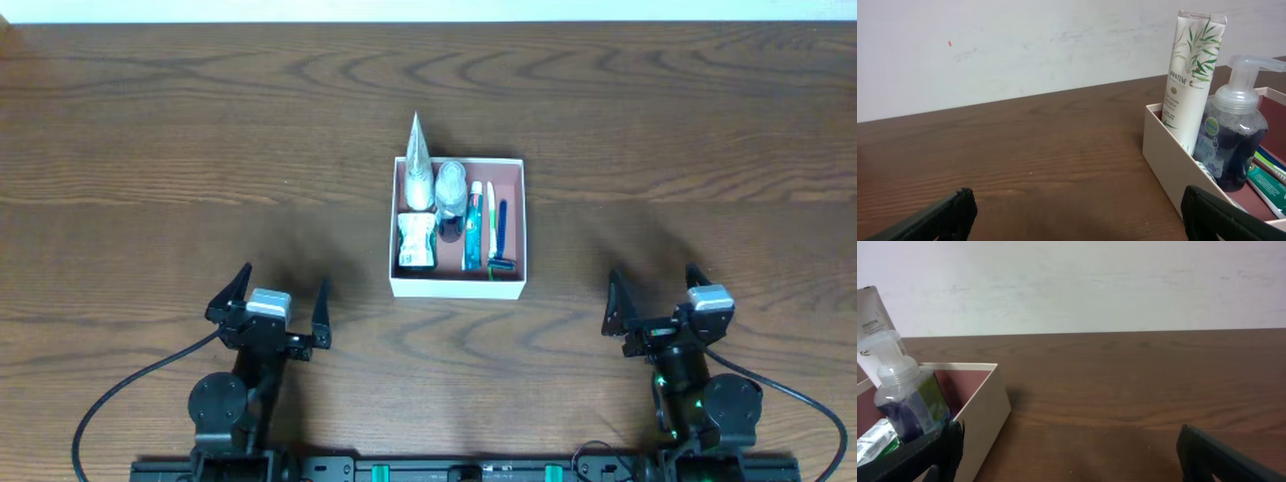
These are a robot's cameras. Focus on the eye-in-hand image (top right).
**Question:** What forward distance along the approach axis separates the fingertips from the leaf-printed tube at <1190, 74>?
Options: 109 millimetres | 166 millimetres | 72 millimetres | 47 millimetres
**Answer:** 166 millimetres

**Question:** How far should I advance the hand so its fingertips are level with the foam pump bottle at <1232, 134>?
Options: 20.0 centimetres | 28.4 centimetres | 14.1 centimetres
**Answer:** 14.1 centimetres

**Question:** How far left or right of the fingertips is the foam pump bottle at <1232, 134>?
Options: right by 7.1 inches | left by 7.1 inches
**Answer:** right by 7.1 inches

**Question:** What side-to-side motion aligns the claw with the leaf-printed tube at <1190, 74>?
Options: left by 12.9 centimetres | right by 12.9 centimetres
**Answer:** right by 12.9 centimetres

